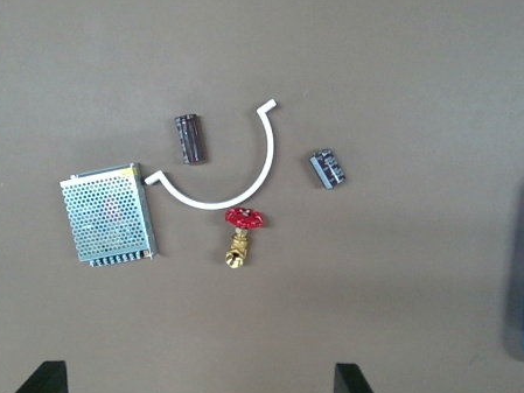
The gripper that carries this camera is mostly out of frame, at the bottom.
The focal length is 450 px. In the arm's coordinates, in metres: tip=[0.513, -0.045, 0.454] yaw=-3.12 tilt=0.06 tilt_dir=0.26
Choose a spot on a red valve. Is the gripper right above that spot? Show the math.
Red valve: pixel (246, 218)
Going straight down, the gripper lands at: (239, 231)
Offset right in the image ≈ 0.010 m
Offset up in the image ≈ 0.018 m
Image right, in the arm's axes = (cos(yaw), sin(yaw)) = (cos(-3.12), sin(-3.12)) = (-1.000, -0.022)
Image up, in the arm's axes = (-sin(yaw), cos(yaw)) = (0.022, -1.000)
Move = offset right * image right + offset up * image up = 0.010 * (-1.000, -0.022) + 0.018 * (0.022, -1.000) = (-0.010, -0.018) m
Target = tip + move = (0.513, -0.045) + (-0.010, -0.018) = (0.503, -0.063) m
Distance to move = sqrt((-0.010)^2 + (-0.018)^2) = 0.021 m
Lined up (within 0.02 m)? 0.021 >= 0.02, so no
